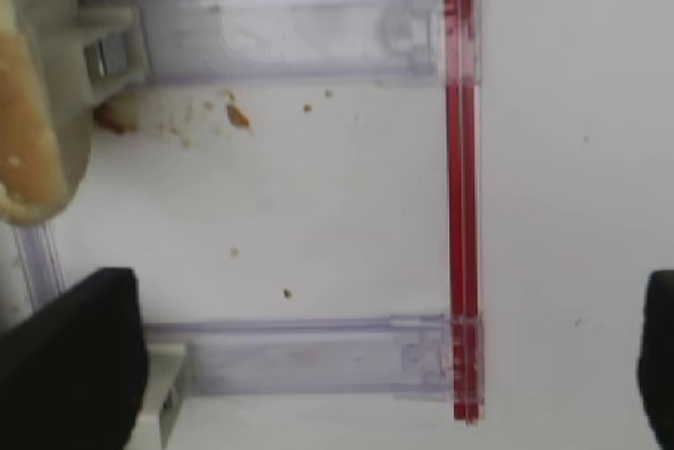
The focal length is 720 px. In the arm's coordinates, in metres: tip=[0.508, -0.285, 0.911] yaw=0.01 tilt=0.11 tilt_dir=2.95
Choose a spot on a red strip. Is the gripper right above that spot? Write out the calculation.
Red strip: at (464, 330)
Where the gripper would land: (434, 77)
Offset right in the image ~ 0.015 m
Offset up in the image ~ -0.103 m
Image right, in the arm's axes = (cos(yaw), sin(yaw)) = (cos(0.01), sin(0.01)) = (1.000, 0.010)
Image up, in the arm's axes = (-sin(yaw), cos(yaw)) = (-0.010, 1.000)
Move = offset right * image right + offset up * image up = 0.015 * (1.000, 0.010) + (-0.103) * (-0.010, 1.000) = (0.016, -0.103) m
Target = tip + move = (0.508, -0.285) + (0.016, -0.103) = (0.524, -0.388) m
Length of the move = sqrt(0.016**2 + (-0.103)**2) = 0.104 m
Lined up (within 0.02 m)? 0.104 >= 0.02, so no
